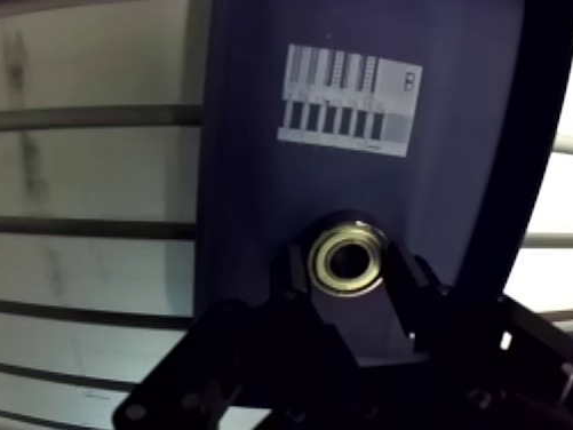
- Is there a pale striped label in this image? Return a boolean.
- True
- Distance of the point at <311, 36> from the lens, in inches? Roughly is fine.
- ~6 inches
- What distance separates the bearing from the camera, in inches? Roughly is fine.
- ~7 inches
